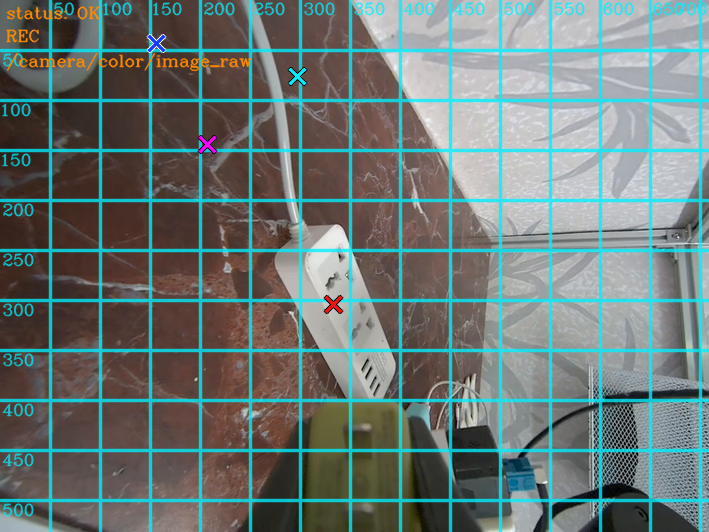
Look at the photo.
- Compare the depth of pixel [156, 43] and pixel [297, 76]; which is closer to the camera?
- pixel [156, 43]
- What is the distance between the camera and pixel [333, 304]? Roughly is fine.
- 0.22 m
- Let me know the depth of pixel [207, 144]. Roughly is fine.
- 0.18 m
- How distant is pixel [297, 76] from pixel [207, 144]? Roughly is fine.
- 0.10 m
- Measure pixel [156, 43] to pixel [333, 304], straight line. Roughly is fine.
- 0.17 m
